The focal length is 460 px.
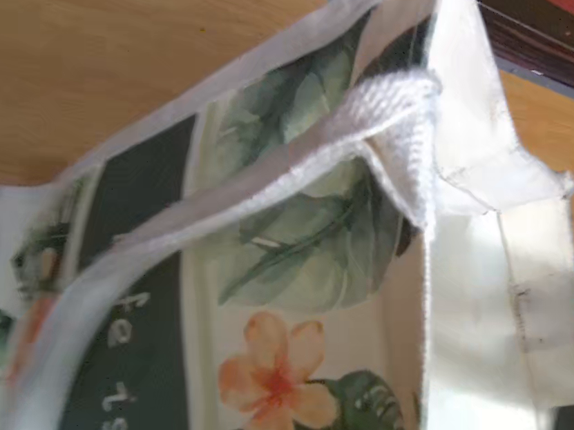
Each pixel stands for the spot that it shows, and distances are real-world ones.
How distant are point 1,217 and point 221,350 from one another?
0.230 meters

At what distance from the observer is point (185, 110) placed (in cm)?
19.5

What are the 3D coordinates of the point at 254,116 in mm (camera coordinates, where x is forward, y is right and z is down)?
(155, -8, -28)

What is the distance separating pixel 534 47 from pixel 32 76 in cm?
53.1

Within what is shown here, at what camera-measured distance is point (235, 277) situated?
0.147m

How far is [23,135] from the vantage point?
0.351 m

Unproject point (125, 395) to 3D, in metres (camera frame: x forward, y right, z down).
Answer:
(0.166, -0.050, 0.056)

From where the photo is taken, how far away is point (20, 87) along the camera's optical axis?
362 millimetres

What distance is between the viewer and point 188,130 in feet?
0.616

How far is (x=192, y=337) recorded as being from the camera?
0.153m

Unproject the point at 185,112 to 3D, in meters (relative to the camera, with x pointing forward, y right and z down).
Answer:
(0.194, -0.035, -0.035)

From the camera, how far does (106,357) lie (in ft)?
0.582

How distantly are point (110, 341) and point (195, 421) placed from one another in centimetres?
4.7

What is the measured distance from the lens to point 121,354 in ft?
0.565

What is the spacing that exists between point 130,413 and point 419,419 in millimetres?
109

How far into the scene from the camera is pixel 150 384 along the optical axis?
0.526 ft

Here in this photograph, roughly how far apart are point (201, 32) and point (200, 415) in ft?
1.134
